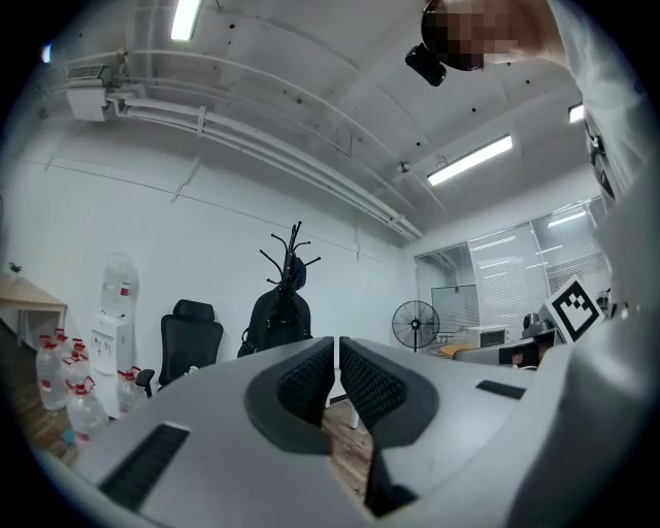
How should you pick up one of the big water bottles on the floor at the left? Grip it firmly and keep it upright
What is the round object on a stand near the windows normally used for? Blowing air to cool the room
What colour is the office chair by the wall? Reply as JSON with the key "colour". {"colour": "black"}
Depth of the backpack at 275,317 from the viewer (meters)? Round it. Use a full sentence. The distance from the camera to the backpack at 275,317 is 0.7 metres.
